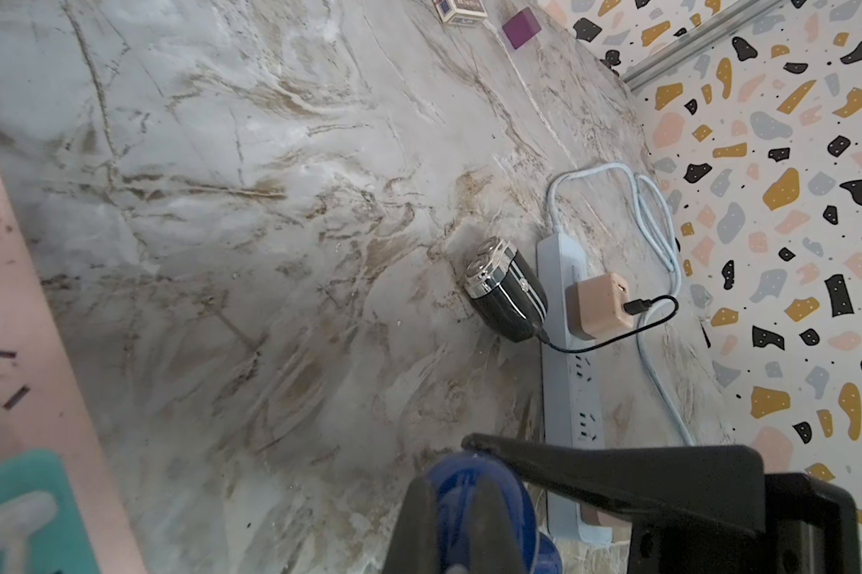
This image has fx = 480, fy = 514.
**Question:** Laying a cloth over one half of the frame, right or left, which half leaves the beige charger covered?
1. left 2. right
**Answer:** 2.

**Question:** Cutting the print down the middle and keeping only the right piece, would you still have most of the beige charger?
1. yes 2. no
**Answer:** 1.

